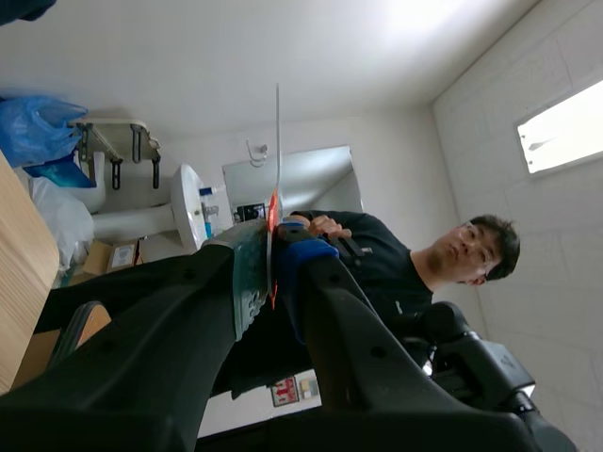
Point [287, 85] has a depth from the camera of one hundred ninety-six centimetres.
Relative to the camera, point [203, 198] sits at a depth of two hundred forty-four centimetres.
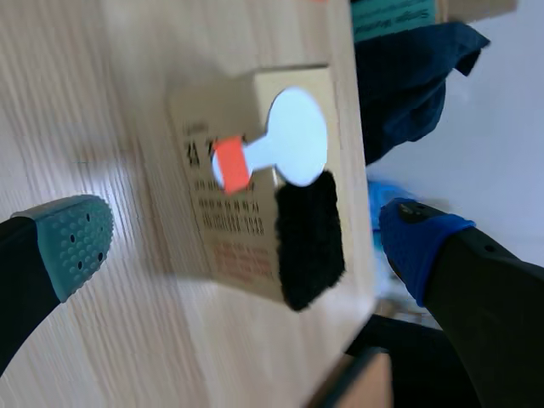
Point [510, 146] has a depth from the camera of one hundred thirty-nine centimetres.
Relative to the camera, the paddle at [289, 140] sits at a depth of twenty-four centimetres.
